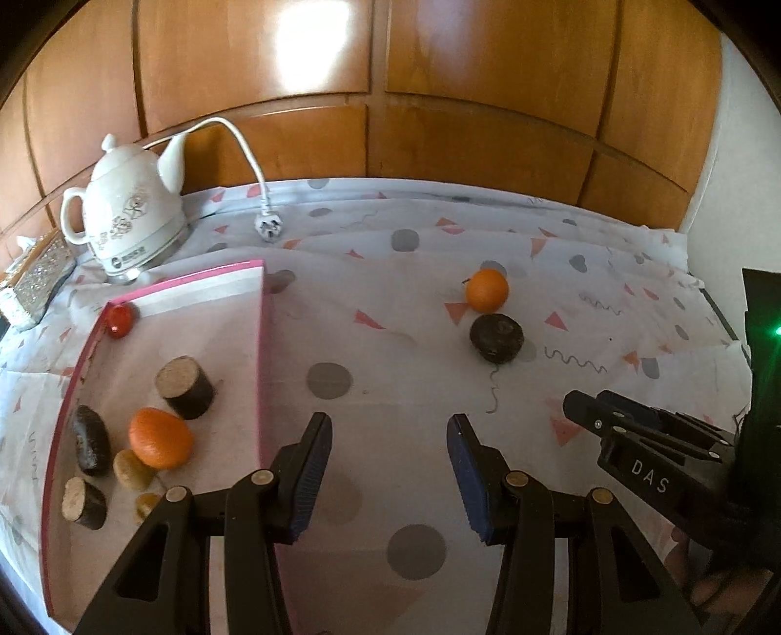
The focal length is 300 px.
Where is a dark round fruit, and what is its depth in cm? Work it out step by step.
Pixel: (494, 333)
Edges: (474, 321), (518, 353)
Span in pixels = √((518 - 474)² + (353 - 321)²) = 54 px
Physical span ≈ 4.0 cm
Depth = focal length · physical span / span in pixels = 300 · 4.0 / 54 = 22.2 cm
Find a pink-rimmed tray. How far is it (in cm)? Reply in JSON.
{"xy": [207, 316], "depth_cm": 22.5}
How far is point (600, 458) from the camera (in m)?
0.096
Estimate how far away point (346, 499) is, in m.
0.142
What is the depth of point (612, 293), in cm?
29.6
